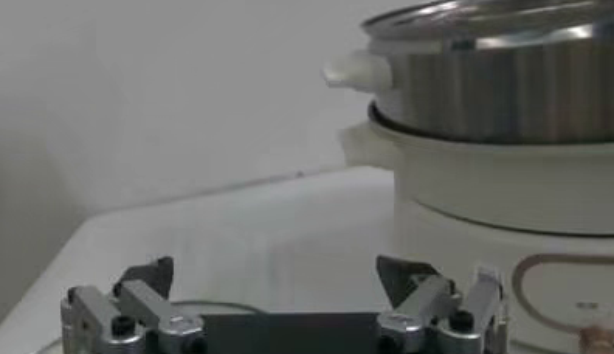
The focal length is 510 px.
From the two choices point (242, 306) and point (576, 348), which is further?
point (242, 306)

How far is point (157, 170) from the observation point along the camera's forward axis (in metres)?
0.735

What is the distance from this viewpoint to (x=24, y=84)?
26.62 inches

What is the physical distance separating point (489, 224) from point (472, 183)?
29 mm

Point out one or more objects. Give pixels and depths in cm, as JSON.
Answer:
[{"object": "steamer", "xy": [571, 58], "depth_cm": 27.2}]

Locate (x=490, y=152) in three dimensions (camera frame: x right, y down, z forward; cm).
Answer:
(10.6, -1.5, 31.1)

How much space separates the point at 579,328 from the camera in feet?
1.068

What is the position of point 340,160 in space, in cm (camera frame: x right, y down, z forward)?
(4.6, -2.5, 75.6)

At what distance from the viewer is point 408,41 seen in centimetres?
33.0

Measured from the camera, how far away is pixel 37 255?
762 millimetres

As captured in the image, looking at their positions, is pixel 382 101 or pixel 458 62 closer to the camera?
pixel 458 62

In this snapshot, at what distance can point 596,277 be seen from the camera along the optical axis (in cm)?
31.2

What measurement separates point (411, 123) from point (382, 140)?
3.2 centimetres

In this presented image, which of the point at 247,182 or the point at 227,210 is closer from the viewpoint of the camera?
the point at 227,210

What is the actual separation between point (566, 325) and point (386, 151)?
15.4cm

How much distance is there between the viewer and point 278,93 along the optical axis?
71.6 cm

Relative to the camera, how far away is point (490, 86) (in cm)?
29.9

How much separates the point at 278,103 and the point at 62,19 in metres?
0.320
